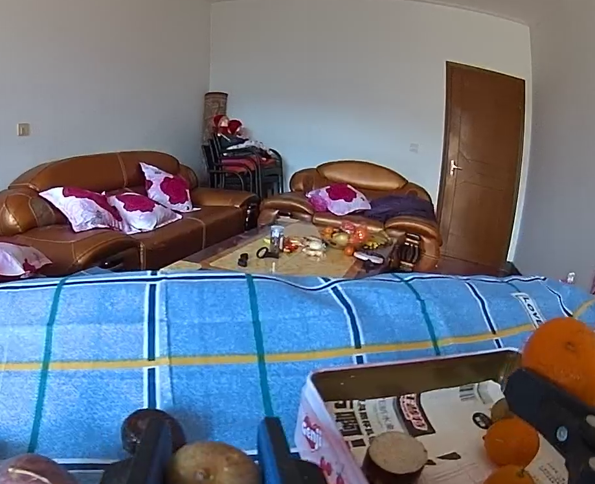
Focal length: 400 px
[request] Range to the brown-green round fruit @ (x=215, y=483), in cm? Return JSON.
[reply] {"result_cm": 8.3}
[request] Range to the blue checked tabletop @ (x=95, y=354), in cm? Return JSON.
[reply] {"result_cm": 24.3}
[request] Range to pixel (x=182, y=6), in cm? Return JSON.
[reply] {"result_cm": 363.5}
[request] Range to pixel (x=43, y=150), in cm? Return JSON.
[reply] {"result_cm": 228.7}
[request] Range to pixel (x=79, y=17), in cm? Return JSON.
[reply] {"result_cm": 239.7}
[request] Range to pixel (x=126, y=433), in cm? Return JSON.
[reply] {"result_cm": 18.3}
